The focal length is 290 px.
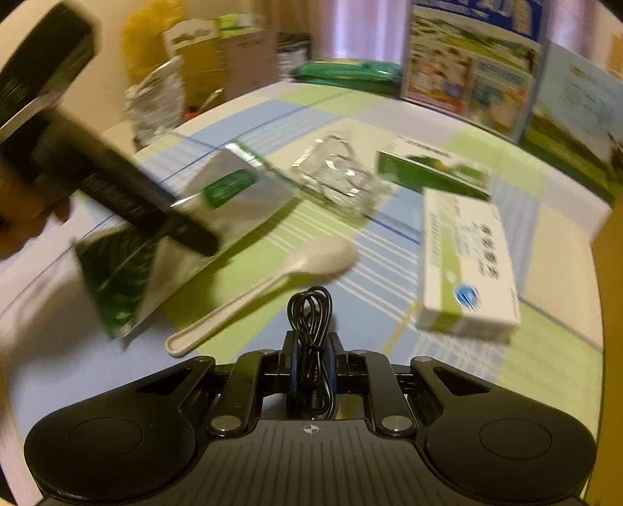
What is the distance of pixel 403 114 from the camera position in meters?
0.397

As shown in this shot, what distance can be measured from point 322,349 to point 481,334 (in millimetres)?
114

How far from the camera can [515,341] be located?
0.165 m

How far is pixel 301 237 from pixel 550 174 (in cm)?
39.1

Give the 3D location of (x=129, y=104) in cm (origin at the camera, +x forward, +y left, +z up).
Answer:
(81.3, 67.8, 61.7)

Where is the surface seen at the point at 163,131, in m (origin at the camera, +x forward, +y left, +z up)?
(0.872, 0.529, 0.496)

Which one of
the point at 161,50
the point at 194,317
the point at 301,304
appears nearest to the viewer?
the point at 301,304

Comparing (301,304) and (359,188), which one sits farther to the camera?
(359,188)

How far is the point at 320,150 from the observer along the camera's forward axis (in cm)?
25.9

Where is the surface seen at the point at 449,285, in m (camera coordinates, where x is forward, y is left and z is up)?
(0.168, -0.087, -0.010)

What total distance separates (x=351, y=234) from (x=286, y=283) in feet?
0.226

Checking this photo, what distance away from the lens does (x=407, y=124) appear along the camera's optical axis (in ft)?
1.219

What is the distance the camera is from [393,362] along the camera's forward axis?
6.44 inches

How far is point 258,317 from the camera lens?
0.184 meters

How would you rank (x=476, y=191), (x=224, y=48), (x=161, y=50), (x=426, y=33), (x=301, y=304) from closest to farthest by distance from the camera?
(x=301, y=304) → (x=476, y=191) → (x=426, y=33) → (x=224, y=48) → (x=161, y=50)

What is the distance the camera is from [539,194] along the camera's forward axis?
0.275 m

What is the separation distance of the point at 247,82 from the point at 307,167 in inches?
41.43

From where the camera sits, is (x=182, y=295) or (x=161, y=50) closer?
(x=182, y=295)

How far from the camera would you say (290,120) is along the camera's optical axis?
0.374m

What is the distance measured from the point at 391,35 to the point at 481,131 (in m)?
1.096

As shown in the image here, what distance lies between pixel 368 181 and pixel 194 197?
149 mm

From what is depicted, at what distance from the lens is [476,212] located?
0.687ft

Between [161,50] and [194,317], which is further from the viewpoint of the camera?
[161,50]
